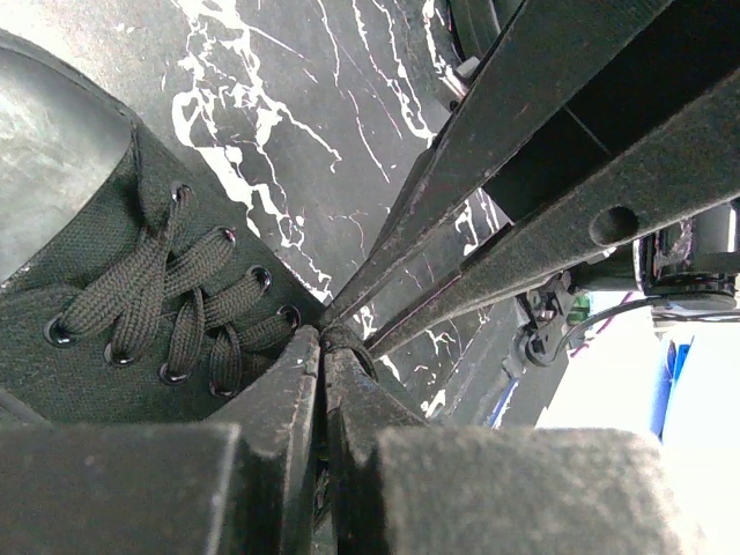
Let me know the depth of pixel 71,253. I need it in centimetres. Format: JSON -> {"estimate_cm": 11.8}
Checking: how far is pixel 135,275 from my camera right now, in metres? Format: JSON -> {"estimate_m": 0.123}
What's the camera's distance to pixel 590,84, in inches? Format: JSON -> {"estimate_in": 4.6}
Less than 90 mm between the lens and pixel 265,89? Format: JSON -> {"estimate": false}
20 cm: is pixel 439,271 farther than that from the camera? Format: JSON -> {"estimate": true}
